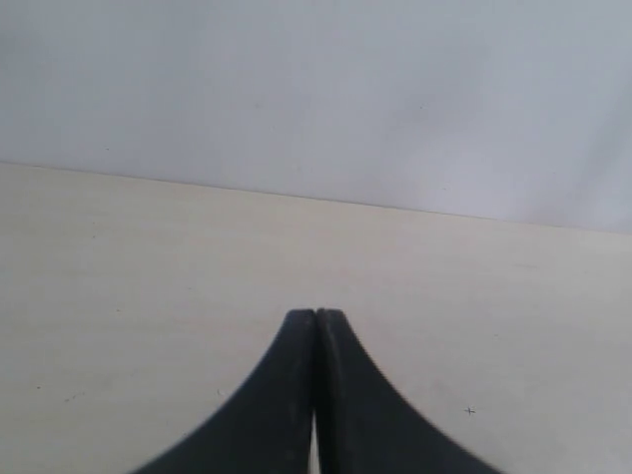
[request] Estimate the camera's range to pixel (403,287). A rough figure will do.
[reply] 58 centimeters.
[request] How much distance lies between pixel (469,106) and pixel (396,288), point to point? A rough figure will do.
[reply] 31 centimeters.
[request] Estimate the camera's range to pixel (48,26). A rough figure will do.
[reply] 55 centimeters.
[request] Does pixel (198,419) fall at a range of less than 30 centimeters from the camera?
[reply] No.
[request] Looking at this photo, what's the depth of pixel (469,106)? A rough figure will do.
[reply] 71 centimeters.
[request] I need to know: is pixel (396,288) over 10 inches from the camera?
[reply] Yes.
